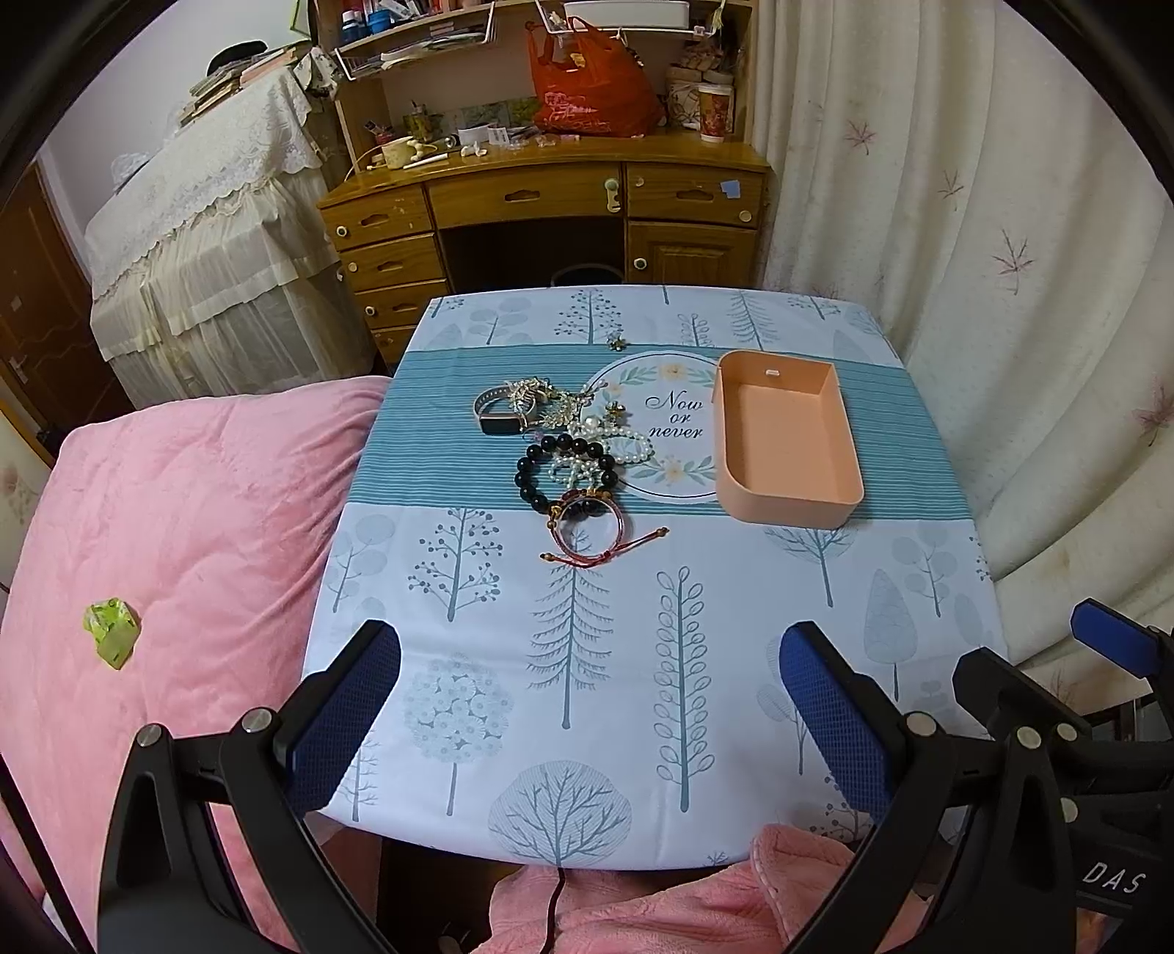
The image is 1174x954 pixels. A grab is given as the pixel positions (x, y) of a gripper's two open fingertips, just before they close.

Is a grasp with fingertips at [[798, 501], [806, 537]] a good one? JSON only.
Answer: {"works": true}

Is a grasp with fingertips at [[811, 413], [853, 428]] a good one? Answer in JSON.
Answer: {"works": true}

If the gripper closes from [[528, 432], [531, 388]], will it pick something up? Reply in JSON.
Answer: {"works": false, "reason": "too_narrow"}

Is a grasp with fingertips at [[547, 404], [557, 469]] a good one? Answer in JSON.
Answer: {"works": false, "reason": "slips"}

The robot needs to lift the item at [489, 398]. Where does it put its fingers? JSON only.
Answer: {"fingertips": [[487, 445], [494, 385]]}

